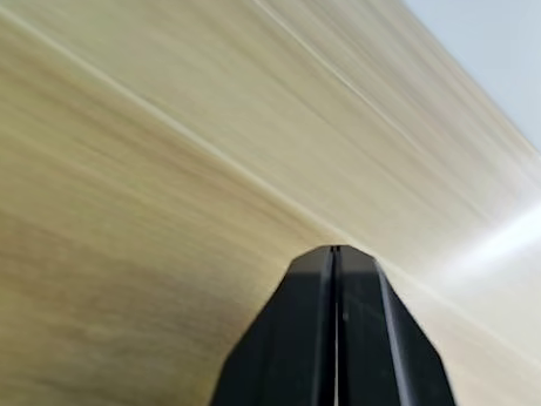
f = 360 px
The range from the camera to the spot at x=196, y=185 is 12 centimetres.
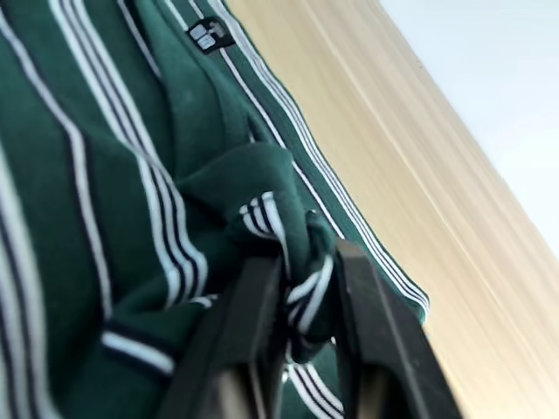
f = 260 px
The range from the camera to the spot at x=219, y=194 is 10 centimetres.
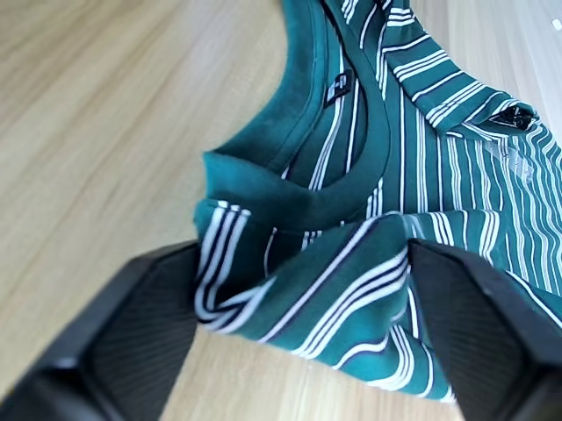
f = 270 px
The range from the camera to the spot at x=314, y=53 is 17 centimetres.
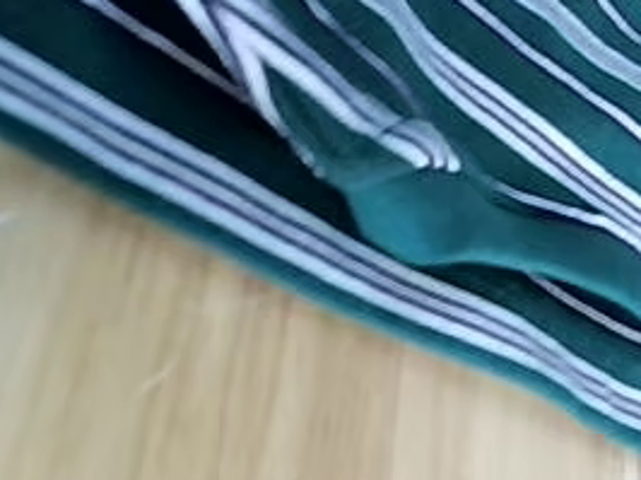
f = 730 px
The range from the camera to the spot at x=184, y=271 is 13 centimetres.
